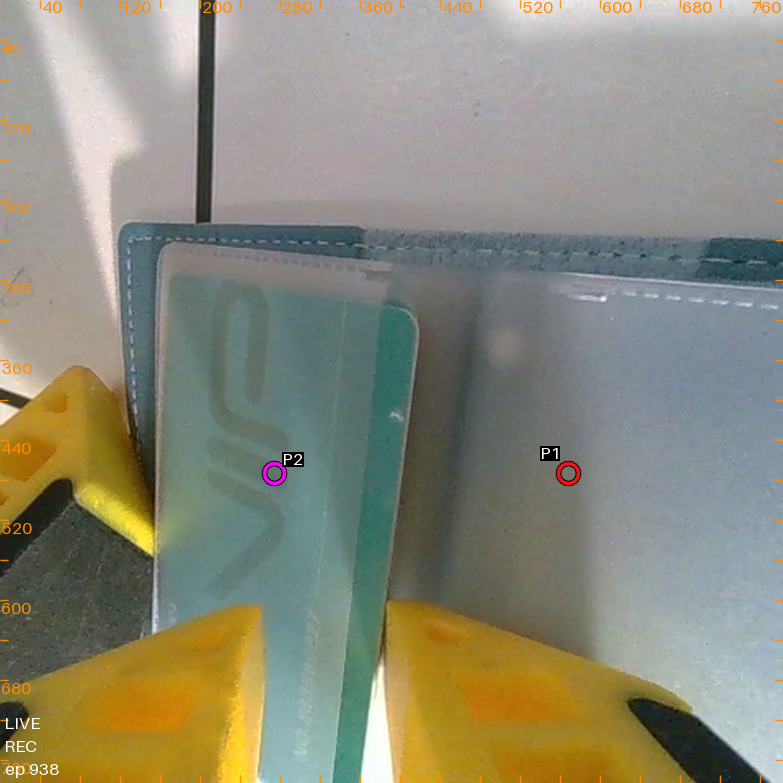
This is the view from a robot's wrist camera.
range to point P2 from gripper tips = 2.4 cm.
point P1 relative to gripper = Right 3.2 cm, up 2.6 cm and forward 0.3 cm.
